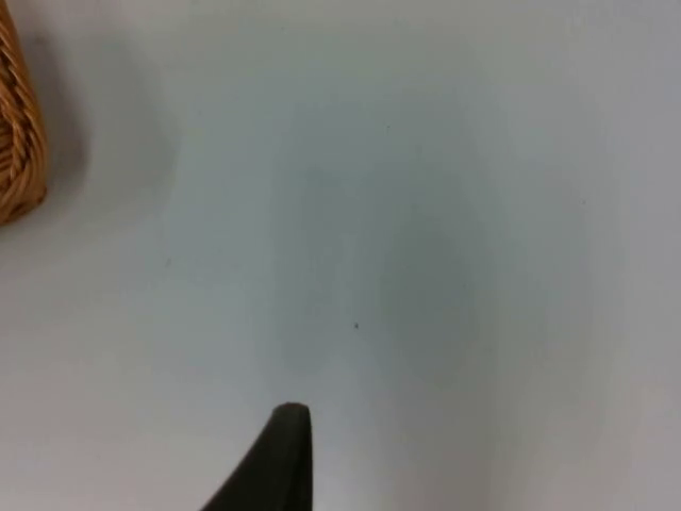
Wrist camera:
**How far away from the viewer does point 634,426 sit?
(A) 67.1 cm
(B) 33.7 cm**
B

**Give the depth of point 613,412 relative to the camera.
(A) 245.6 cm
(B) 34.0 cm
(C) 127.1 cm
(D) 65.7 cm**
B

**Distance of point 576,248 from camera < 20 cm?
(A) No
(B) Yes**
A

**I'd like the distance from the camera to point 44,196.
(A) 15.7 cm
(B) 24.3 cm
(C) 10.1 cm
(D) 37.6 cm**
D

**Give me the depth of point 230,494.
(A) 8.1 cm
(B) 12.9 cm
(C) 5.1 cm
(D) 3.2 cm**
A

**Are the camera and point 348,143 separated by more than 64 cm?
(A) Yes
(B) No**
B

